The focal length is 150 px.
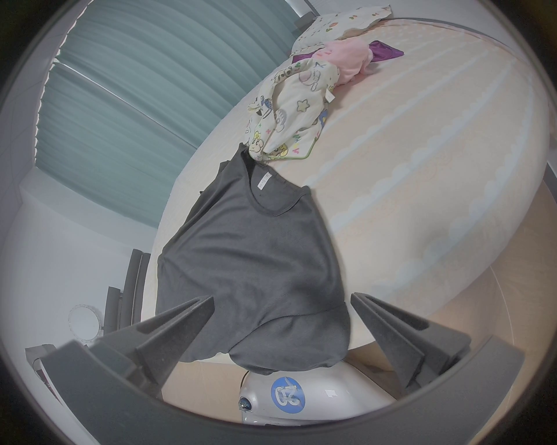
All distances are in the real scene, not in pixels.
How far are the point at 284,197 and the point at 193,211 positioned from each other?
318mm

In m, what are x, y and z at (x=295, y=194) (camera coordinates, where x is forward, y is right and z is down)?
(0.195, 0.022, -0.037)

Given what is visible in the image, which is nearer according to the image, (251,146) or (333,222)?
(333,222)

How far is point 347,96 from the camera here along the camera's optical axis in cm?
21.6

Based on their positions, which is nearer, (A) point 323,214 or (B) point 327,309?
(B) point 327,309

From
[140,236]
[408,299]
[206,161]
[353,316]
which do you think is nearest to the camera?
[408,299]

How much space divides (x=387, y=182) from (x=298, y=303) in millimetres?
150

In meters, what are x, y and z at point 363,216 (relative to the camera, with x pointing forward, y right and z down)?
(0.135, 0.083, -0.006)

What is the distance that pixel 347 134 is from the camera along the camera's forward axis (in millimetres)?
186

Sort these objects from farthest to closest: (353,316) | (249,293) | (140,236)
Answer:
(140,236), (249,293), (353,316)

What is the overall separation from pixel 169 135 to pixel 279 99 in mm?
1717

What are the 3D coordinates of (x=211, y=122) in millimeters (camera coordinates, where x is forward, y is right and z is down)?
(1268, -681, -1022)

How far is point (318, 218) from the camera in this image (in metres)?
0.163

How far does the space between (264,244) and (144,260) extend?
2478 mm

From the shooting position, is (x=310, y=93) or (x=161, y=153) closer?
(x=310, y=93)

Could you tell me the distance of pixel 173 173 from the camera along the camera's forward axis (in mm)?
1570

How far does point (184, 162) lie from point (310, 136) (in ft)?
5.985

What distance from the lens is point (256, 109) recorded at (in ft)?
0.995

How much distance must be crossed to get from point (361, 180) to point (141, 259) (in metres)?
2.614

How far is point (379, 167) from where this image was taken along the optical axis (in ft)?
0.458

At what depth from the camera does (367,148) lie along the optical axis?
0.157 metres

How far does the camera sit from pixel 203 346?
199 millimetres

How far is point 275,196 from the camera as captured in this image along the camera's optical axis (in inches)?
8.84
